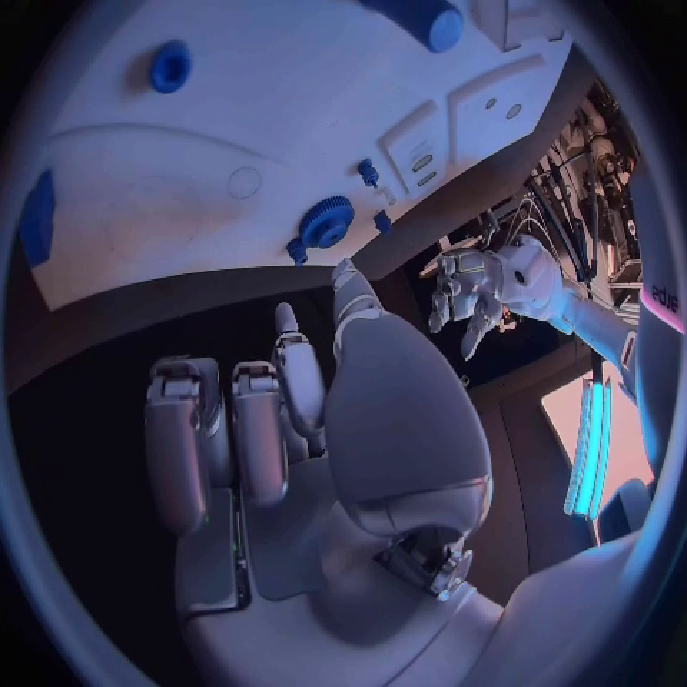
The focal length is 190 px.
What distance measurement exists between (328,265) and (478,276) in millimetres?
242

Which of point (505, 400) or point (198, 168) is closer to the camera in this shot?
point (198, 168)

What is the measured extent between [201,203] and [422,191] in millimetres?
247

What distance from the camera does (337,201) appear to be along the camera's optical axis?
16.2 cm

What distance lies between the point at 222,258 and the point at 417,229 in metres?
0.389

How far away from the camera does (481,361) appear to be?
2.513 m

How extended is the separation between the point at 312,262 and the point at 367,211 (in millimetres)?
106

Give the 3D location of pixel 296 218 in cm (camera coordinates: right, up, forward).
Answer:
(-3.9, 9.5, 16.7)

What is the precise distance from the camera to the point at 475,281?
0.224 meters

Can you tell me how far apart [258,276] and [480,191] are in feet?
1.479

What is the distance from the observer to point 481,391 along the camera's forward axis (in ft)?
7.946

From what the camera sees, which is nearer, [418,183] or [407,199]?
[418,183]

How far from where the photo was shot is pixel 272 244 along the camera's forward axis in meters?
0.185

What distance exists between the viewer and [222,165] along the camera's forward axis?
0.258 ft

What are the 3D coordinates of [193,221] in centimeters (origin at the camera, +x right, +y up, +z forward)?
(-9.7, 6.6, 9.9)

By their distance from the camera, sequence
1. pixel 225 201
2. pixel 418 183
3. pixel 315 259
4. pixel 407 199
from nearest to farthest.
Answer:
pixel 225 201 → pixel 418 183 → pixel 407 199 → pixel 315 259

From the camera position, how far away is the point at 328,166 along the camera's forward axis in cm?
12.5

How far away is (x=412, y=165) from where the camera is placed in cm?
14.9

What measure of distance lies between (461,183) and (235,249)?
1.127 ft

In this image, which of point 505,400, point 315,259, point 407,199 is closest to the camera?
point 407,199

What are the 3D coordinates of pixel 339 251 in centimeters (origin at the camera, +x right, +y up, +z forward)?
(0.3, 11.9, 29.6)

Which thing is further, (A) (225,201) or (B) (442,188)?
(B) (442,188)

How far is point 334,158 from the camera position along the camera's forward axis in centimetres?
11.9
